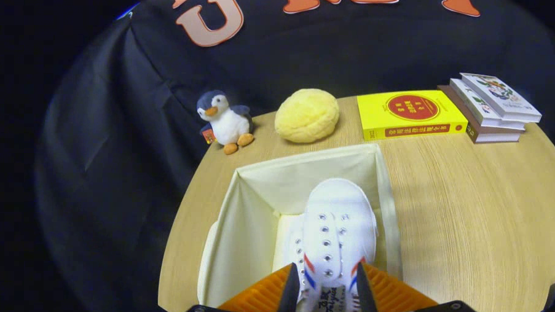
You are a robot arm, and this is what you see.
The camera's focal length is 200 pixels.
| depth of the bun at column 307, row 116 | 44.7 centimeters. |
| dist the surface at column 273, row 259 to the yellow book at column 409, row 115 | 46.9 centimeters. |
| the penguin at column 225, row 121 observed depth | 59.5 centimeters. |
| camera depth of the open box at column 244, row 226 | 27.1 centimeters. |
| depth reading for the surface at column 443, row 124 | 34.3 centimeters. |
| depth difference (the surface at column 400, row 94 farther than the yellow book at column 409, row 115) | 8.5 centimeters. |
